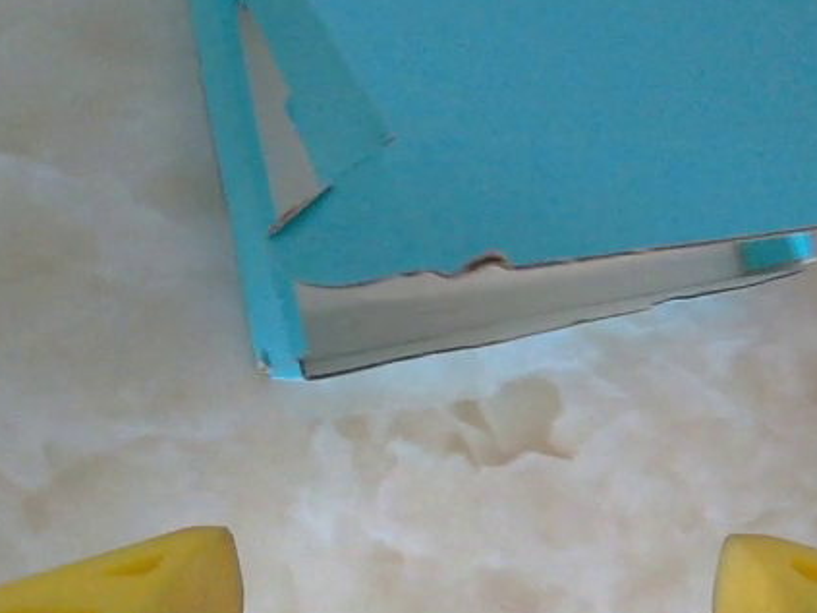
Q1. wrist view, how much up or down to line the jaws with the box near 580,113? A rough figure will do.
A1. 0.04 m up.

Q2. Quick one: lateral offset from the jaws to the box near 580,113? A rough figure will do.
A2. 0.02 m right.

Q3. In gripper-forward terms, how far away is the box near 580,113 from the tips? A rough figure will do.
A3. About 0.08 m.

